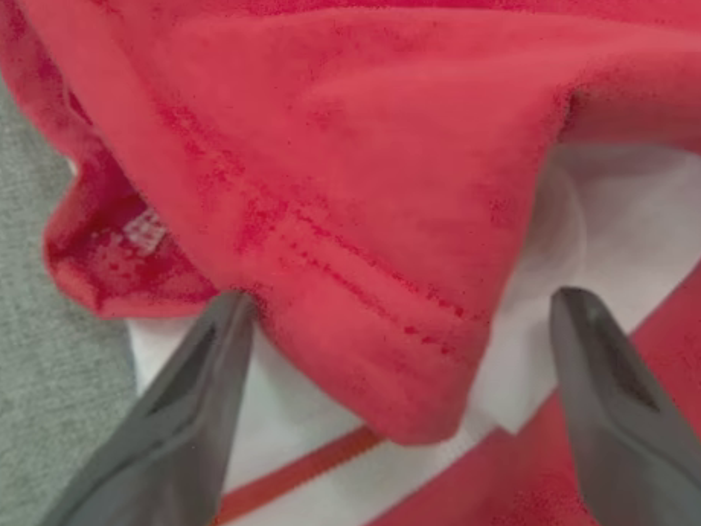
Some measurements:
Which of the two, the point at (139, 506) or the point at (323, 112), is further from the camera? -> point at (323, 112)
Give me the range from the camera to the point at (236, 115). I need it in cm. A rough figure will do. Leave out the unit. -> 12
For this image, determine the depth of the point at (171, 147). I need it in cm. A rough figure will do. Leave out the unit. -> 12
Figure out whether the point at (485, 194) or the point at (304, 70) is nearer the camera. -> point at (485, 194)
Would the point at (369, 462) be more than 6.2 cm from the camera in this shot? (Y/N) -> Y
